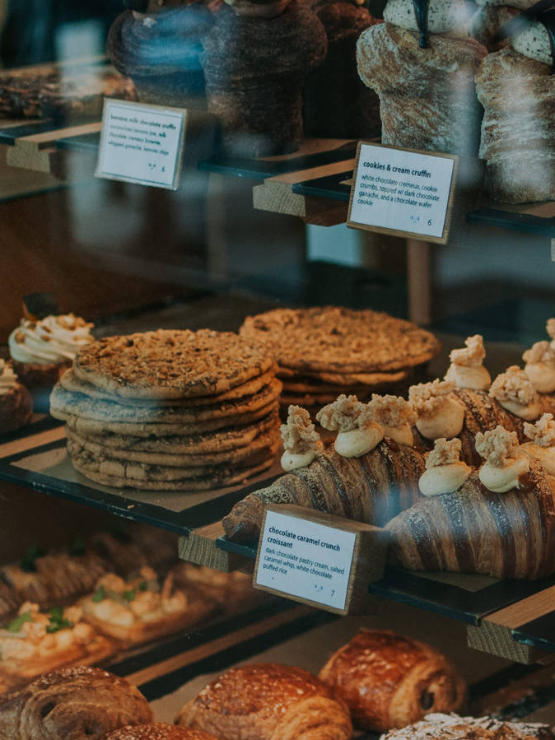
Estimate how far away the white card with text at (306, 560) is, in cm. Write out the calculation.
Endpoints: (259, 546), (350, 572)
Real size ≈ 12.3 cm
Apparent size = √((350 − 259)² + (572 − 546)²) = 95 px
Focal length ≈ 1500 px
Distance from the camera = focal length × real size ÷ apparent size = 1500 × 12.3 ÷ 95 = 194.2 cm
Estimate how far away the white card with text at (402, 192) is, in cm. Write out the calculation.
Endpoints: (352, 186), (452, 201)
Real size ≈ 12.7 cm
Apparent size = √((452 − 352)² + (201 − 186)²) = 101 px
Distance from the camera = focal length × real size ÷ apparent size = 1500 × 12.7 ÷ 101 = 188.6 cm
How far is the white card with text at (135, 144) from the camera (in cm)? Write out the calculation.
Endpoints: (100, 137), (183, 149)
Real size ≈ 12.1 cm
Apparent size = √((183 − 100)² + (149 − 137)²) = 84 px
Distance from the camera = focal length × real size ÷ apparent size = 1500 × 12.1 ÷ 84 = 216.1 cm
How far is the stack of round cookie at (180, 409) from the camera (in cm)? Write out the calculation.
Endpoints: (50, 409), (278, 409)
Real size ≈ 35.2 cm
Apparent size = 278 − 50 = 228 px
Distance from the camera = focal length × real size ÷ apparent size = 1500 × 35.2 ÷ 228 = 231.6 cm
